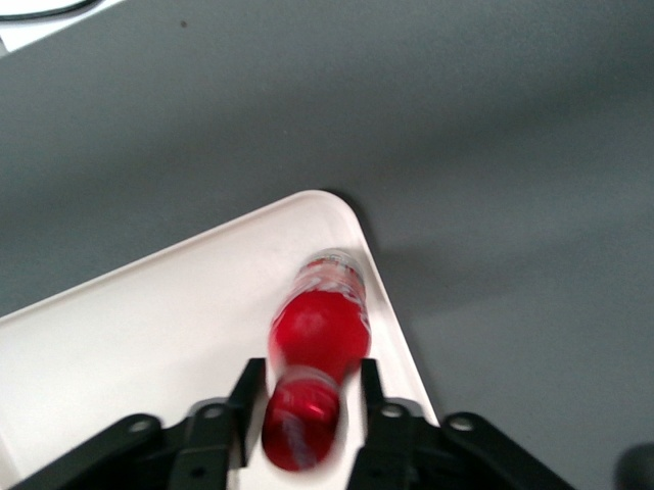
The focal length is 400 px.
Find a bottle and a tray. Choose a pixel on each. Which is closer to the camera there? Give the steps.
Bottle: at (318, 348), depth ≈ 16.2 cm
Tray: at (154, 338), depth ≈ 31.8 cm
Depths: 16.2 < 31.8
Closer: bottle
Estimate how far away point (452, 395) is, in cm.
30.6
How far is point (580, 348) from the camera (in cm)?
29.4
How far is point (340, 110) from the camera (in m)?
0.287
